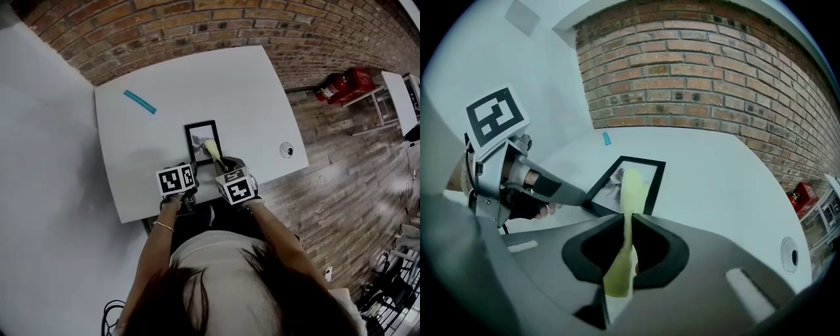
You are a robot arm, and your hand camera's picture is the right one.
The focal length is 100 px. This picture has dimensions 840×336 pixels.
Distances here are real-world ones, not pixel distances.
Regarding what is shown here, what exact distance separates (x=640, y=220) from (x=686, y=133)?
395 millimetres

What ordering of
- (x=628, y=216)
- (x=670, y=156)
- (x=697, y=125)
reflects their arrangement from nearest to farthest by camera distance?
(x=628, y=216) → (x=670, y=156) → (x=697, y=125)

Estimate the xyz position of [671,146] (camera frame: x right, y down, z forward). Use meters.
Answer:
(0.130, -0.059, 0.282)

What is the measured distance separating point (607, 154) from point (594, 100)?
0.415 m

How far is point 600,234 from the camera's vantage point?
6.5 centimetres

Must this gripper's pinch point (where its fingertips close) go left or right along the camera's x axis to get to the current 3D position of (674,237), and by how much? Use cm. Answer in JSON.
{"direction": "right", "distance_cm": 3.8}

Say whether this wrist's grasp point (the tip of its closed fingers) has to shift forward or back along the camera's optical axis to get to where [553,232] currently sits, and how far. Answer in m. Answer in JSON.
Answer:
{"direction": "back", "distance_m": 0.055}

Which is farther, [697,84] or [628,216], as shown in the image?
[697,84]

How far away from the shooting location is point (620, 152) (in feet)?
0.955

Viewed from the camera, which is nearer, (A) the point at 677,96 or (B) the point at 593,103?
(A) the point at 677,96

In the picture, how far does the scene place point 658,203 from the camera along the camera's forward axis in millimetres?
143

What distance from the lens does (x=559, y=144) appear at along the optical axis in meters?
0.424

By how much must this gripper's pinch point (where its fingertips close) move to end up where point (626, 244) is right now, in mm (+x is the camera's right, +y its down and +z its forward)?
(4, 41, -6)

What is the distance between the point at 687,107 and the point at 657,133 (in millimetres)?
202

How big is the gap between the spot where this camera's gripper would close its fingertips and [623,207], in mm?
9

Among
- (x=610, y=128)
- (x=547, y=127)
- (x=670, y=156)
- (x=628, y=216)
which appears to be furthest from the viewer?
(x=610, y=128)

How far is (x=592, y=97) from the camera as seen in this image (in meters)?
0.486

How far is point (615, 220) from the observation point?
0.305 feet

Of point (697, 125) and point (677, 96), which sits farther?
point (697, 125)

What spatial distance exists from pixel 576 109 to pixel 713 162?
25.38 inches

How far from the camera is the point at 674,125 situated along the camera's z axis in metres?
0.437

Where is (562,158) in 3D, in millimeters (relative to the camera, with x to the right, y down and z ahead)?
(-242, -27, 319)

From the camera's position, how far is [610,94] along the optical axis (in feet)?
1.462

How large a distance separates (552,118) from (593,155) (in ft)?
1.043

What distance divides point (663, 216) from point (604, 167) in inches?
6.76

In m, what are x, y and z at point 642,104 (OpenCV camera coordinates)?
(0.064, -0.299, 0.432)
